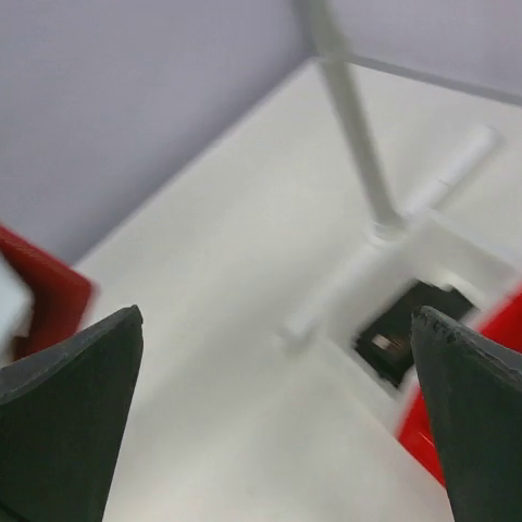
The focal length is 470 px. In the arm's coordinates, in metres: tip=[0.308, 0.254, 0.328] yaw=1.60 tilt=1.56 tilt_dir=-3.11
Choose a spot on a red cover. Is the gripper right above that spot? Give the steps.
Red cover: pixel (60, 287)
Where the gripper would land: (419, 509)
Error right in the image: about -0.104 m
Error up in the image: about 0.041 m
Image right, in the arm's axes = (cos(yaw), sin(yaw)) = (cos(1.60), sin(1.60)) = (-0.029, 1.000)
Image up, in the arm's axes = (-sin(yaw), cos(yaw)) = (-1.000, -0.029)
Move = error right * image right + error up * image up = -0.104 * (-0.029, 1.000) + 0.041 * (-1.000, -0.029) = (-0.038, -0.105) m
Target = tip + move = (0.308, 0.254) + (-0.038, -0.105) = (0.270, 0.149) m
Distance to move = sqrt((-0.038)^2 + (-0.105)^2) = 0.112 m
Lined up (within 0.02 m)? 0.112 >= 0.02, so no
